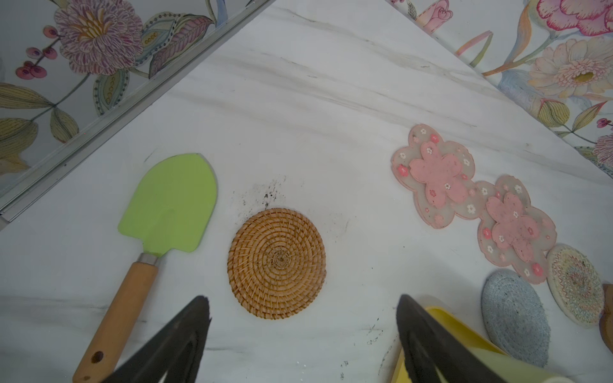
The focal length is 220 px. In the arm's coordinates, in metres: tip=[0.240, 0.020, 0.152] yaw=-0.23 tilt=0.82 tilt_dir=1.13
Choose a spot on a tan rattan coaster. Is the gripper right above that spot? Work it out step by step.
Tan rattan coaster: at (277, 263)
Where the gripper would land: (271, 284)
Error right in the picture ≈ 0.006 m
Error up in the picture ≈ 0.020 m
Picture right, in the arm's axes = (cos(yaw), sin(yaw)) = (cos(-0.23), sin(-0.23)) = (0.974, -0.228)
Picture up, in the arm's axes = (-sin(yaw), cos(yaw)) = (0.228, 0.974)
Move = error right × picture right + error up × picture up = 0.006 × (0.974, -0.228) + 0.020 × (0.228, 0.974) = (0.010, 0.018) m
Target = tip + move = (0.240, 0.020) + (0.010, 0.018) = (0.250, 0.038) m
Length of the move = √(0.010² + 0.018²) = 0.021 m
Lined up (within 0.02 m)? 0.021 ≥ 0.02, so no
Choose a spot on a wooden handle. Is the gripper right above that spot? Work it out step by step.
Wooden handle: at (125, 311)
Where the gripper would land: (271, 284)
Error right in the picture ≈ -0.118 m
Error up in the picture ≈ -0.014 m
Picture right, in the arm's axes = (cos(yaw), sin(yaw)) = (cos(-0.23), sin(-0.23)) = (0.974, -0.228)
Picture up, in the arm's axes = (-sin(yaw), cos(yaw)) = (0.228, 0.974)
Move = error right × picture right + error up × picture up = -0.118 × (0.974, -0.228) + (-0.014) × (0.228, 0.974) = (-0.118, 0.013) m
Target = tip + move = (0.240, 0.020) + (-0.118, 0.013) = (0.122, 0.033) m
Length of the move = √((-0.118)² + 0.013²) = 0.119 m
Lined up (within 0.02 m)? 0.119 ≥ 0.02, so no
